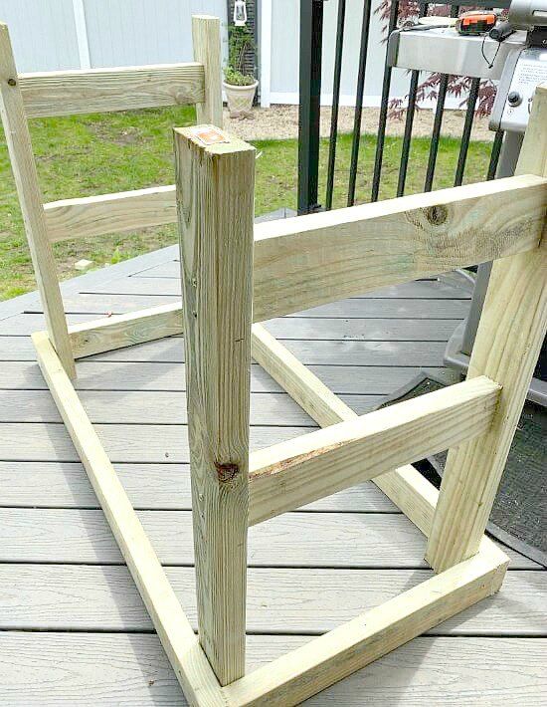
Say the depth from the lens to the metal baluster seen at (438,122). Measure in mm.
Roughly 2596 millimeters
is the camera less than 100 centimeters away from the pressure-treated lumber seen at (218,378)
No
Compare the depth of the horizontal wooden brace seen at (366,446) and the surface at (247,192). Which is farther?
The horizontal wooden brace seen at (366,446)
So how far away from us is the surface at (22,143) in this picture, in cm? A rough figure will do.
Roughly 198 centimeters
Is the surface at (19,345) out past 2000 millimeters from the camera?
Yes
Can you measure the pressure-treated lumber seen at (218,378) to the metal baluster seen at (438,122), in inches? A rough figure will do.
Roughly 61 inches
